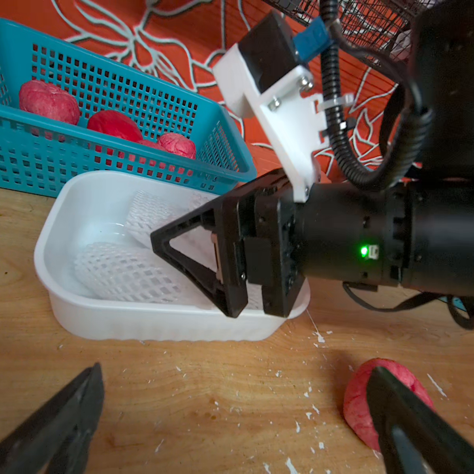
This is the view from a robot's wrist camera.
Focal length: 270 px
Q: Along the approach axis only, how far from the fingertips to the white tray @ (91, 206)? Report lengths in centimeters.
A: 20.1
Q: how far left-right is the white tray relative to the hand
Report lengths in centimeters. Use signs: + is right.
A: -15.5
